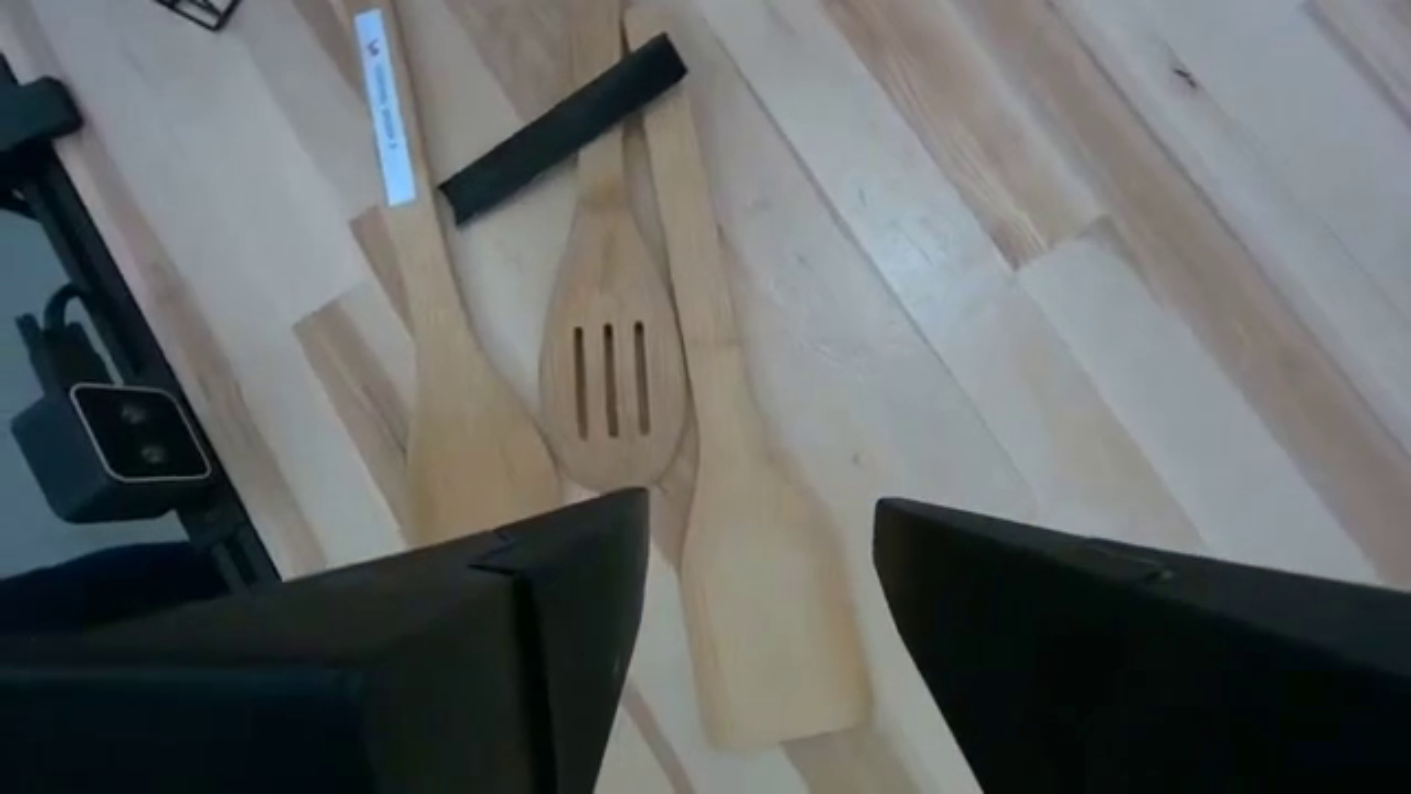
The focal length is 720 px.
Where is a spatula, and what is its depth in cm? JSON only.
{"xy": [772, 620], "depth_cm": 27.6}
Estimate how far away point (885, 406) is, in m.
0.28
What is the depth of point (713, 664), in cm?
27.6
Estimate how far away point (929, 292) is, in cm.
28.5
